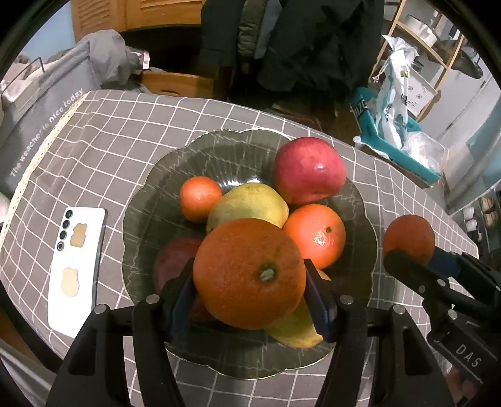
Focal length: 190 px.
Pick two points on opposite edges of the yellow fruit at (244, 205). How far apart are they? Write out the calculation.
True size: about 6.6 cm
Endpoints: (212, 208), (286, 203)
Size in the image = sqrt((286 - 212)^2 + (208 - 203)^2) = 74 px
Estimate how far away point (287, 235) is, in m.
0.10
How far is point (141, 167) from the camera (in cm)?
21.7
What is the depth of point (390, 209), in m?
0.23
